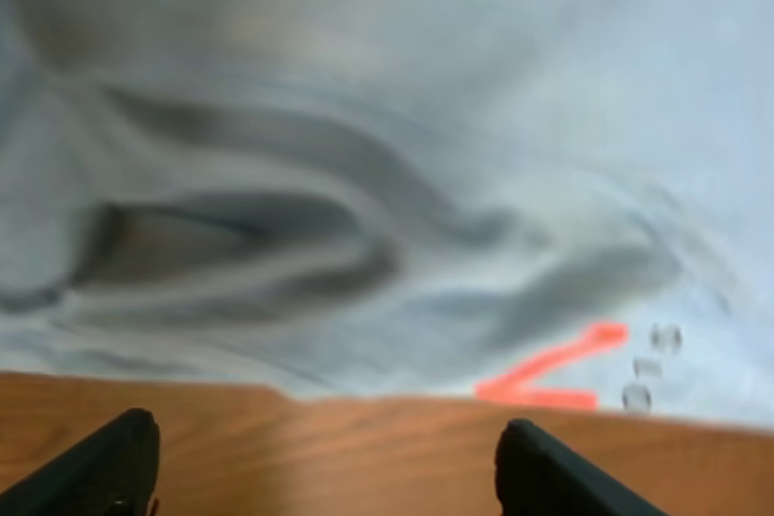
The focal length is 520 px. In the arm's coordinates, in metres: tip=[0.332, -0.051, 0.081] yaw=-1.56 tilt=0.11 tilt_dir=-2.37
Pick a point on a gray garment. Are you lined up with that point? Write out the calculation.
Gray garment: pixel (254, 190)
Going straight down, the gripper lands at: (311, 228)
Gap right in the image ≈ -0.018 m
Gap up in the image ≈ 0.012 m
Image right, in the arm's axes = (cos(yaw), sin(yaw)) = (cos(-1.56), sin(-1.56)) = (0.011, -1.000)
Image up, in the arm's axes = (-sin(yaw), cos(yaw)) = (1.000, 0.011)
Move = gap right · image right + gap up · image up = -0.018 · (0.011, -1.000) + 0.012 · (1.000, 0.011) = (0.012, 0.018) m
Goal = tip + move = (0.332, -0.051) + (0.012, 0.018) = (0.344, -0.033) m
Distance to move = √(0.012² + 0.018²) = 0.022 m
Lined up (within 0.02 m)? 0.022 ≥ 0.02, so no
